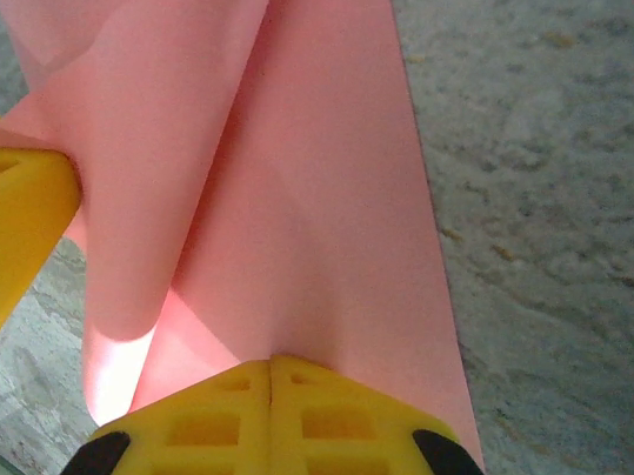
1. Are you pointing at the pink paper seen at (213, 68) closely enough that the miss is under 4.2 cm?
Nope.
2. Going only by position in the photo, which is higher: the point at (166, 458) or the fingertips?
The fingertips.
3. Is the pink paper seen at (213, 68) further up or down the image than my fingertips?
Up.
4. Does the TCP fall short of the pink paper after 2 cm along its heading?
Nope.
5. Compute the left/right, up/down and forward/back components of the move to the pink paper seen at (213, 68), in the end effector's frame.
1.0 cm left, 6.1 cm up, 0.7 cm forward.
